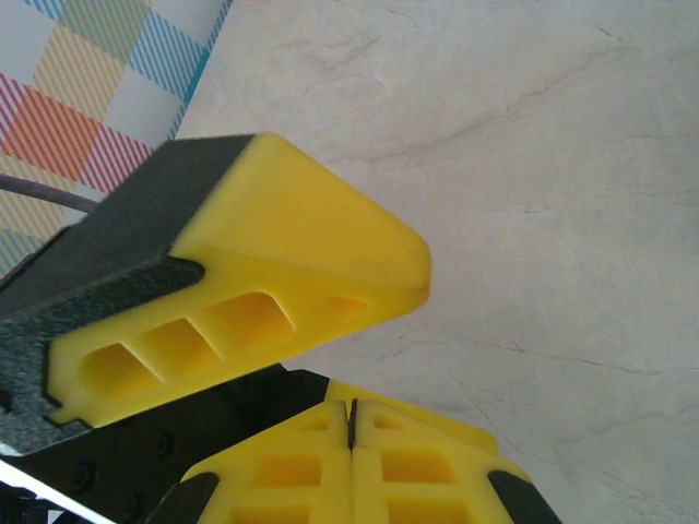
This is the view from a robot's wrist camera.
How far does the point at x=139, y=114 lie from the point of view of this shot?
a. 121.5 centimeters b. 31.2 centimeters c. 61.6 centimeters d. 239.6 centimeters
c
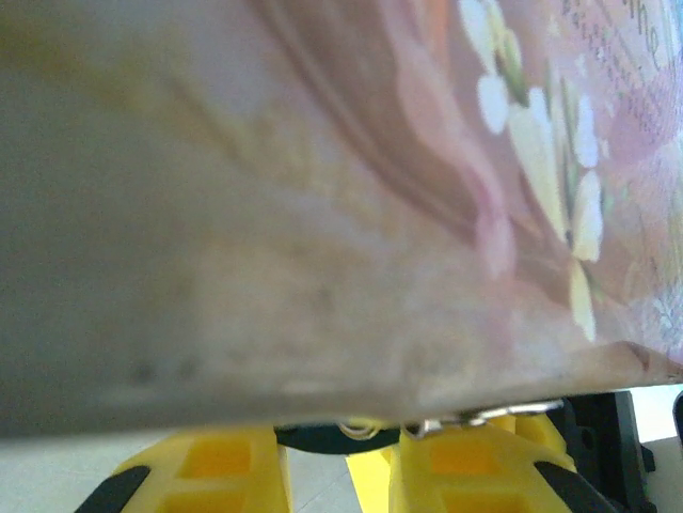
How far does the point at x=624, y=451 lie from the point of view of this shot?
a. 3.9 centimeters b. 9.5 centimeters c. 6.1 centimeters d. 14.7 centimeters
d
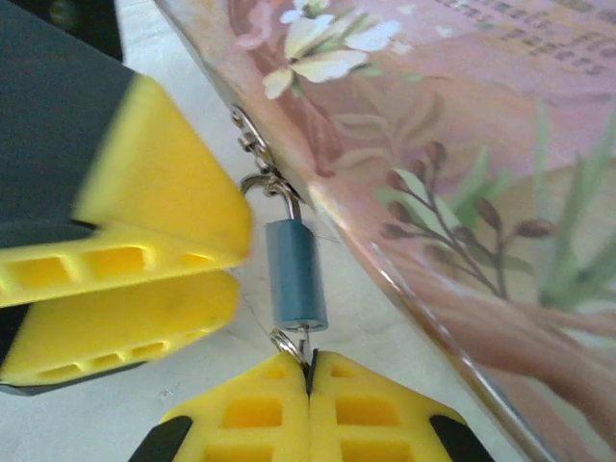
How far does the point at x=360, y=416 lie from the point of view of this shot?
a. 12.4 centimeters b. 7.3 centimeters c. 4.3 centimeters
b
